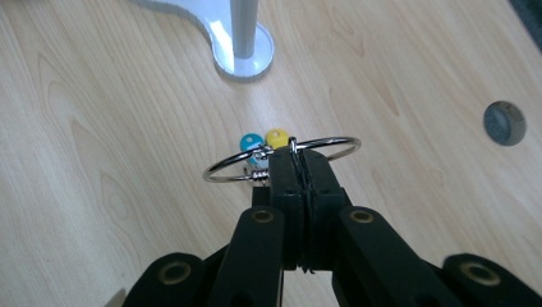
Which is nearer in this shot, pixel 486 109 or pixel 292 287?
pixel 292 287

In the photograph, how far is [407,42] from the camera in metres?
0.293

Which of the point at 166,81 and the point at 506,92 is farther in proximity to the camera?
the point at 506,92

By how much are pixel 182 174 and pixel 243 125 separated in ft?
0.236

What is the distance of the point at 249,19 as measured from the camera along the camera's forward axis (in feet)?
0.685

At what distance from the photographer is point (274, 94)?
0.889ft

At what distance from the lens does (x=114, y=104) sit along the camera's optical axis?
0.836ft

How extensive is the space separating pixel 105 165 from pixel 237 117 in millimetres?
126

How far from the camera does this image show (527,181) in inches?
11.36

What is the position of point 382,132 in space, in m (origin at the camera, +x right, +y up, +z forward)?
(0.113, 0.021, 0.278)

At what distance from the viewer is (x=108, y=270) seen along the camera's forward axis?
236 millimetres

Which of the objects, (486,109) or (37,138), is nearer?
(37,138)

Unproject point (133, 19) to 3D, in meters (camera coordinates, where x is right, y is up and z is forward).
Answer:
(-0.133, 0.129, 0.267)

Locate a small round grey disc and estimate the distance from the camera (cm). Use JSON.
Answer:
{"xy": [505, 124], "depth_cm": 29.6}

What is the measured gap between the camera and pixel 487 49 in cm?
30.2

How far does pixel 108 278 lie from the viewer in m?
0.236

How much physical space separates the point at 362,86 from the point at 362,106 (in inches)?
0.84

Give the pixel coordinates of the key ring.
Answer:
(327, 141)

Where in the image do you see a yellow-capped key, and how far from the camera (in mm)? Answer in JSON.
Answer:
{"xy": [278, 136], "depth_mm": 261}

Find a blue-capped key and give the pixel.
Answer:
[248,142]

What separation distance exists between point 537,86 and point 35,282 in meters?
0.526
